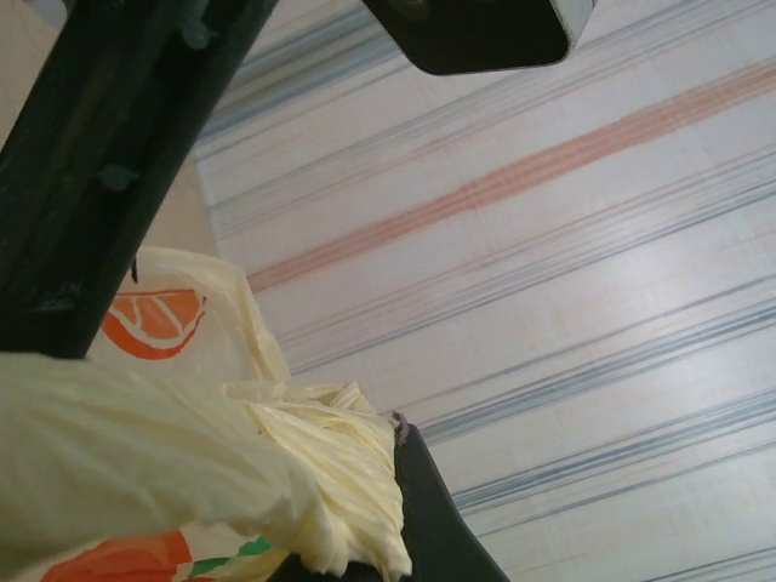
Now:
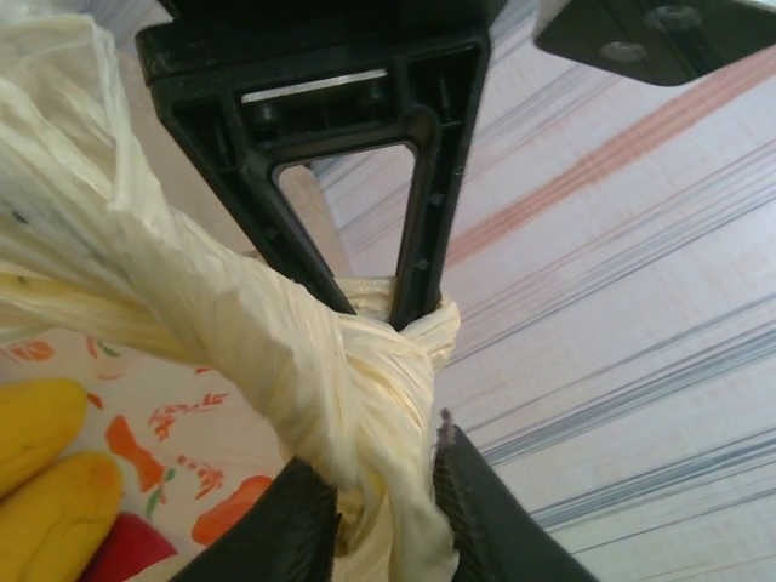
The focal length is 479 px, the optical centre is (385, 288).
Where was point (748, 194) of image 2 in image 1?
[594, 247]
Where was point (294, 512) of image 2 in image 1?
on the gripper
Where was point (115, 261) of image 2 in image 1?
moved
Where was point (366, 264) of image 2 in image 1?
[236, 251]
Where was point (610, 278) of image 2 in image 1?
[474, 303]
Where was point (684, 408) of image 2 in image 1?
[519, 429]
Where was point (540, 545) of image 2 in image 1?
on the gripper
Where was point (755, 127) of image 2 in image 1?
[607, 190]
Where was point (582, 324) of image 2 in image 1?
[444, 343]
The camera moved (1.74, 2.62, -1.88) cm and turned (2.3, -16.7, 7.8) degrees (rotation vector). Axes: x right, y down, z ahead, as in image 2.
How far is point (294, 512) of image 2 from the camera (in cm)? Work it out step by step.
In image 1: it moves with the camera, so can't triangulate
Estimated depth ≈ 6.4 cm
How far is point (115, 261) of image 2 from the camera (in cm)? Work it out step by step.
In image 1: it moved, so can't triangulate
Estimated depth ≈ 6.9 cm
